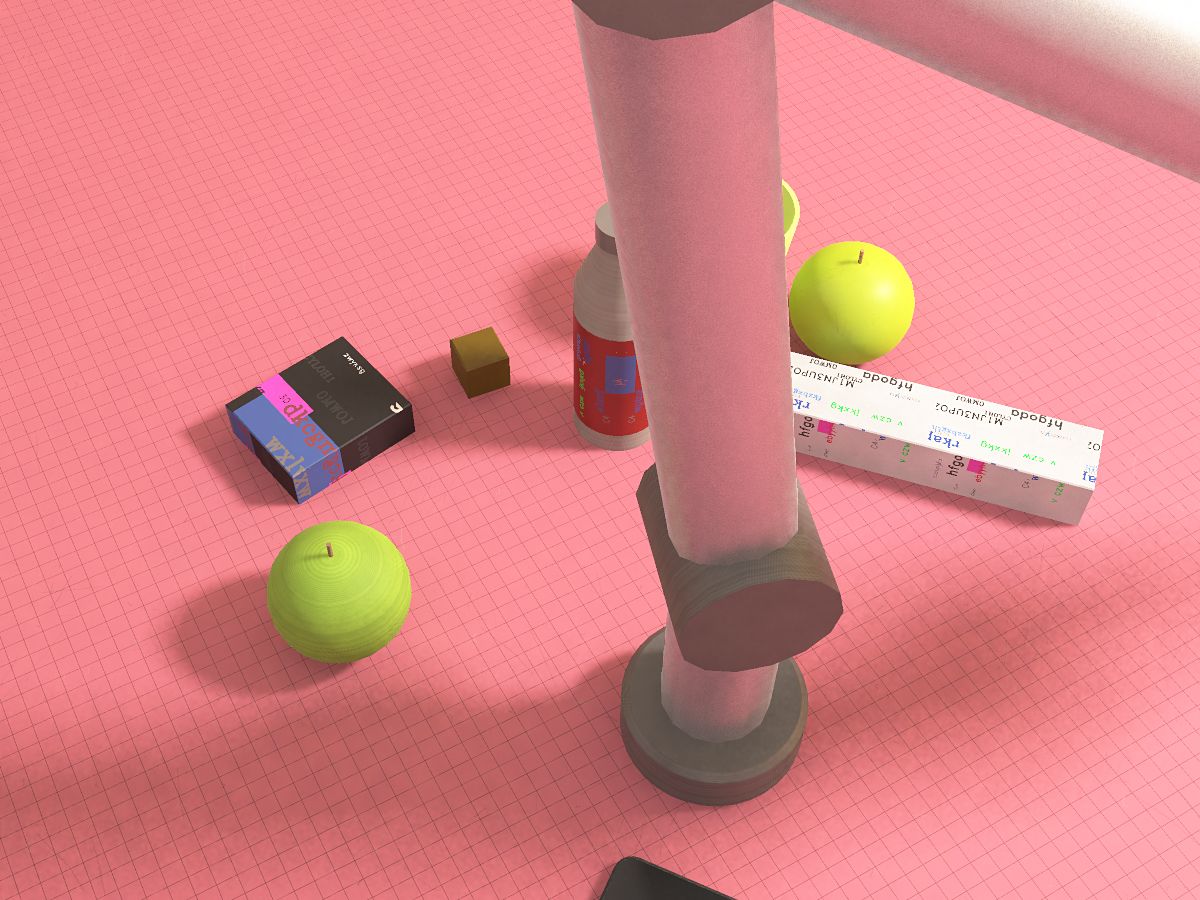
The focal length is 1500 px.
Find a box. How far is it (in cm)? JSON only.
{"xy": [944, 439], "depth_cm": 87.1}
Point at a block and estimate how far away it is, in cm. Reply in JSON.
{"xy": [480, 362], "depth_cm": 91.3}
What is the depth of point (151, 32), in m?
1.15
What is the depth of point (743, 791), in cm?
75.6
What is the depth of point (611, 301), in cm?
81.1
